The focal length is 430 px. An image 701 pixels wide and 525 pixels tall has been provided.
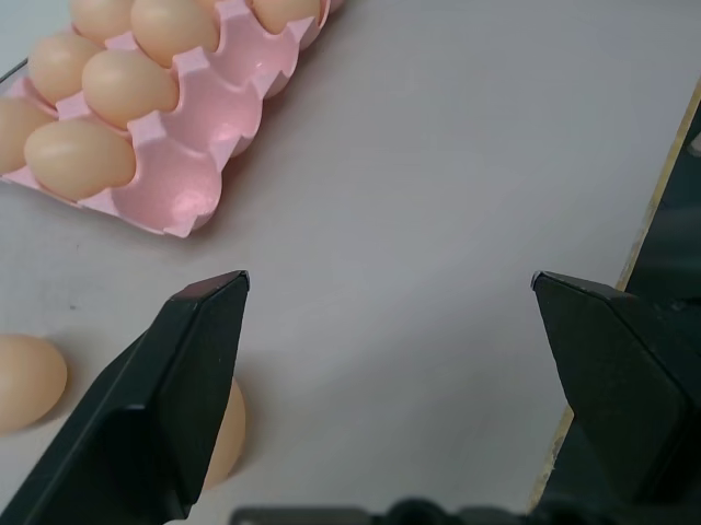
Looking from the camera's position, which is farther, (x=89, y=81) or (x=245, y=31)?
(x=245, y=31)

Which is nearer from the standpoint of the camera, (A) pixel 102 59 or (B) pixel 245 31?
(A) pixel 102 59

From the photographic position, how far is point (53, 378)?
0.168m

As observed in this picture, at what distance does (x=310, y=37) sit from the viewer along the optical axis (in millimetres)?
247

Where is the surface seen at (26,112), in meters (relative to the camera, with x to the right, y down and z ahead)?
(-0.158, -0.075, 0.207)

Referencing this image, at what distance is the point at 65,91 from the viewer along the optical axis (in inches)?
8.46

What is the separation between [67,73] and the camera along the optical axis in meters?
0.212

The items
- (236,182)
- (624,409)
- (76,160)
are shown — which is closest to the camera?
(624,409)

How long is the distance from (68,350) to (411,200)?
0.172m

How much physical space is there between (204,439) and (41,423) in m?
0.150

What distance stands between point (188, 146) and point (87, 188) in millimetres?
50

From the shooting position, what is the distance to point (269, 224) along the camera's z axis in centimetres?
21.3

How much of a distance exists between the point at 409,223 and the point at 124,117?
14.8 centimetres

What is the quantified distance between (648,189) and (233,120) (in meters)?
0.215

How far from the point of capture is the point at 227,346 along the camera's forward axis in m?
0.085

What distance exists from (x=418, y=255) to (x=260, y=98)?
10.9 cm

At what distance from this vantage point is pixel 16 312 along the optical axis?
0.651ft

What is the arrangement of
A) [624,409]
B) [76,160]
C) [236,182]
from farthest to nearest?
[236,182], [76,160], [624,409]

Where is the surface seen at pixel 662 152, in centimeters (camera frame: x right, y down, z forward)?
(16.3, -5.9, 22.3)

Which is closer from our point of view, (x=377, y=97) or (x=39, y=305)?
(x=39, y=305)

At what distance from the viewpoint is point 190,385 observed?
67 mm

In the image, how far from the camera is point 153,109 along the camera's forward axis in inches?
8.33

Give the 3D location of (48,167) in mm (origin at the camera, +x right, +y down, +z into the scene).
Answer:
(-134, -43, 189)
